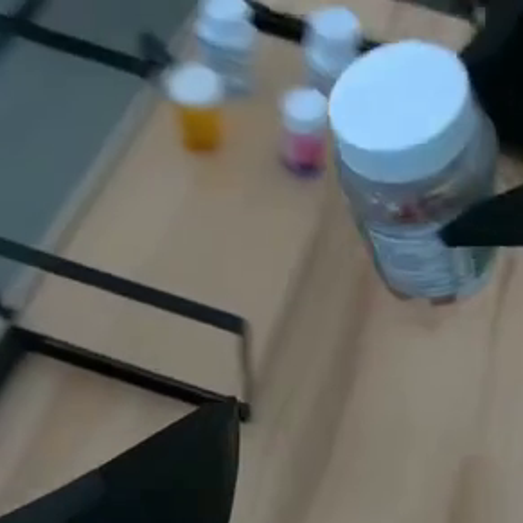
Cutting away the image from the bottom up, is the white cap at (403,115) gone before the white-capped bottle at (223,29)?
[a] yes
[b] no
a
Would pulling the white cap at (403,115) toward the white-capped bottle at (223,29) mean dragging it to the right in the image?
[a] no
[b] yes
a
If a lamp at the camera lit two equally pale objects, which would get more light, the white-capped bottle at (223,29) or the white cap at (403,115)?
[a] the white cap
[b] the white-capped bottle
a
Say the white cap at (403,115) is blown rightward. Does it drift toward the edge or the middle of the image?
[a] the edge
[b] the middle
a
